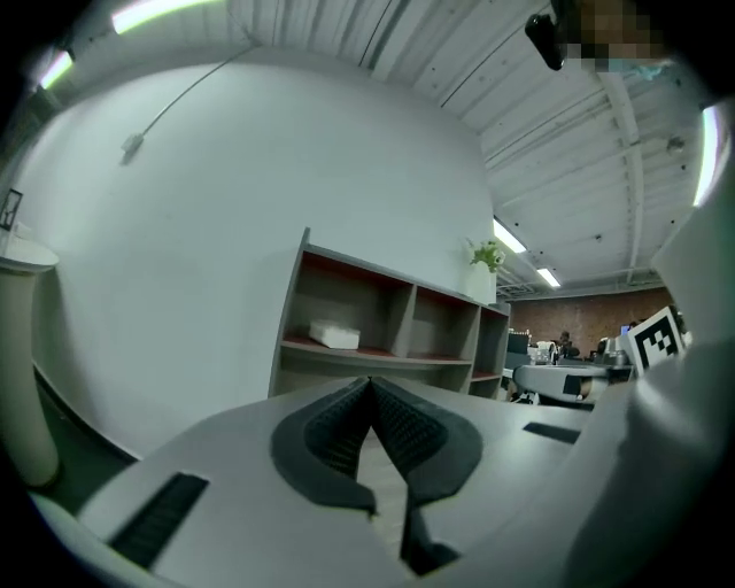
Question: How far does the camera sit from the tissue pack? Reply in plain English.
Answer: Seen from the camera, the tissue pack lies at a depth of 382 millimetres.

Question: Is the spot at pixel (385,247) more remote from the camera than the spot at pixel (218,303)? Return a boolean.
Answer: True

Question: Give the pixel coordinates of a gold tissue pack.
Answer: This photo doesn't show any gold tissue pack.

Question: Distance from camera: which is greater, the spot at pixel (358,169) or the spot at pixel (373,451)? Reply in plain English.
Answer: Checking the spot at pixel (358,169) against the spot at pixel (373,451), the farther from the camera turns out to be the spot at pixel (358,169).

